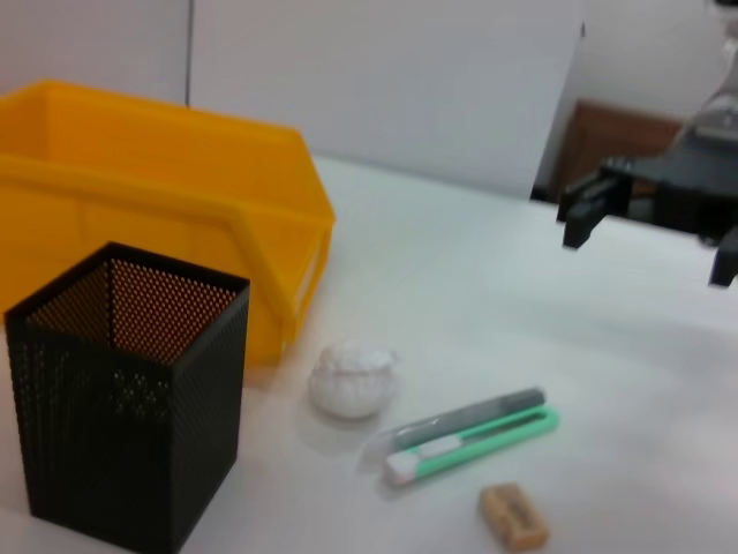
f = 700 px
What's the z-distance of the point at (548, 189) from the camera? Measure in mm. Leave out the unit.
2785

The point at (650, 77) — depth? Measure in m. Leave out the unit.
2.685

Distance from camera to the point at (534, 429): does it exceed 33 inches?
nope

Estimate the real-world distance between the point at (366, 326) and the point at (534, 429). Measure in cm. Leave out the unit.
14.1

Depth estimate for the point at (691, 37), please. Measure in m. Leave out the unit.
2.597

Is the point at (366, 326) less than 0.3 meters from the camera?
nope

